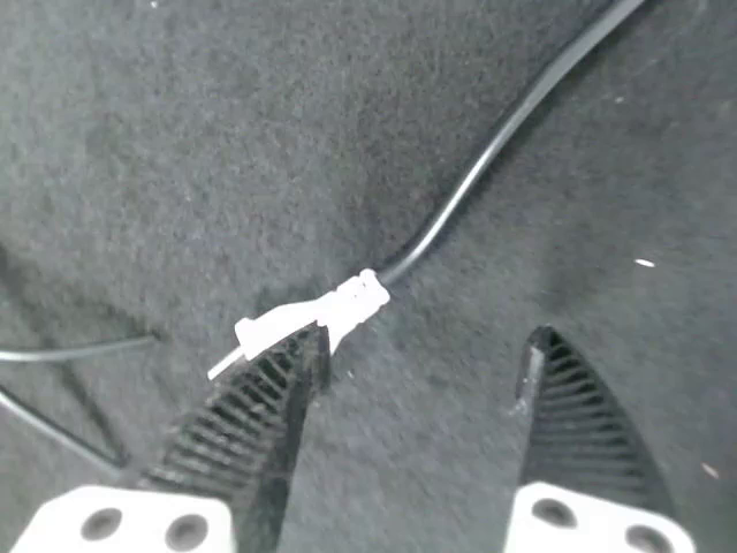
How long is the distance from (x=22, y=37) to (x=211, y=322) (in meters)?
0.085

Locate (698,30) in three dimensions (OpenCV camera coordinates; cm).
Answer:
(6.7, -4.8, 10.4)

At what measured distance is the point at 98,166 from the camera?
0.136 m

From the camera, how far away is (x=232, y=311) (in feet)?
0.468

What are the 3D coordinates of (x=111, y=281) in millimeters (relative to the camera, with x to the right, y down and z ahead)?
(-70, 4, 147)

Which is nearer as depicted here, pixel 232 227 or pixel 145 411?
pixel 232 227

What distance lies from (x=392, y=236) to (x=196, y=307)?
58mm

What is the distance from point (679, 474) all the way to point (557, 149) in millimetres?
88

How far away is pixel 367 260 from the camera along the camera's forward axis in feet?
0.429

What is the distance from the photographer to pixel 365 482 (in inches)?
5.98

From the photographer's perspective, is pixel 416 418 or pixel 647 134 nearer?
pixel 647 134

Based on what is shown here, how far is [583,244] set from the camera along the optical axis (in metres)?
0.120

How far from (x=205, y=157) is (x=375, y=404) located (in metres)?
0.079

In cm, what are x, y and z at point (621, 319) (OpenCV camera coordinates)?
(6.1, 1.2, 12.4)

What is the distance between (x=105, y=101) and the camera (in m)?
0.130

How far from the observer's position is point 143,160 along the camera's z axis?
0.133 meters

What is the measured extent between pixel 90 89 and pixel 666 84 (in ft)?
0.432

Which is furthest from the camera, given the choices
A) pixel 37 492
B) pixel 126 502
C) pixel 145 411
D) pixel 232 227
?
pixel 37 492

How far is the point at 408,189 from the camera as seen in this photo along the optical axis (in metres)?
0.124

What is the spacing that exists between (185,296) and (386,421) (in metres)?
0.065

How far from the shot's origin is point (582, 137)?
114 millimetres

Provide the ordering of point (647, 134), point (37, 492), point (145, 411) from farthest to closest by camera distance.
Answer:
point (37, 492)
point (145, 411)
point (647, 134)

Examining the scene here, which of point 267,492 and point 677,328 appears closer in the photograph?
point 267,492
